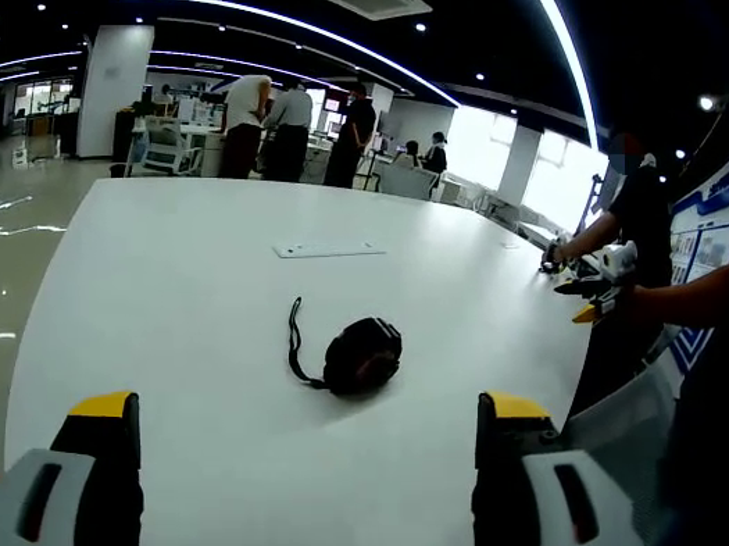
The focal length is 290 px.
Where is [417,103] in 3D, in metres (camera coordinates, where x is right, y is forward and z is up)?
(1.485, 6.503, 4.253)

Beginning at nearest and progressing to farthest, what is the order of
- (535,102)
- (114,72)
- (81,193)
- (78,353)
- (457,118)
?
(78,353)
(81,193)
(114,72)
(535,102)
(457,118)

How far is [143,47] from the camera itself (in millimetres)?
2787

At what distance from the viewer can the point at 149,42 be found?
281.0cm

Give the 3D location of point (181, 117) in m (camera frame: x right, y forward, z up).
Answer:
(-3.148, 3.898, 2.780)

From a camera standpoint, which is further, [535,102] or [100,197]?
[535,102]

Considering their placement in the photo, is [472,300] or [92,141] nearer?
[472,300]

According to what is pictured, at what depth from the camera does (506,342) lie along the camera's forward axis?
1.748ft

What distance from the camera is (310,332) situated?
391 mm

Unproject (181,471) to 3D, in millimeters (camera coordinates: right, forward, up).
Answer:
(-144, 168, -171)

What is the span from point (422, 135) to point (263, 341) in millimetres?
7264

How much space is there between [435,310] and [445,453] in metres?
0.316

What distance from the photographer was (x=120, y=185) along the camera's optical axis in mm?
628

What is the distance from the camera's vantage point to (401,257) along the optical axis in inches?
29.95

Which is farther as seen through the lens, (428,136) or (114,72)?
(428,136)

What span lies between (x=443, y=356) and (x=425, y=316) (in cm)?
10.6

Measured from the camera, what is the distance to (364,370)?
299 millimetres

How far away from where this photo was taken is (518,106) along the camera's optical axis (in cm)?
478.8

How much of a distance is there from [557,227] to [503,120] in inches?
98.52

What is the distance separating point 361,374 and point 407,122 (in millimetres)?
7547

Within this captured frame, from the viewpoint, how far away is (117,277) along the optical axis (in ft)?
1.072

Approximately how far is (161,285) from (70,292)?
0.503 feet

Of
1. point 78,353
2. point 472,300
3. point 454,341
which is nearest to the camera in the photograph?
point 78,353
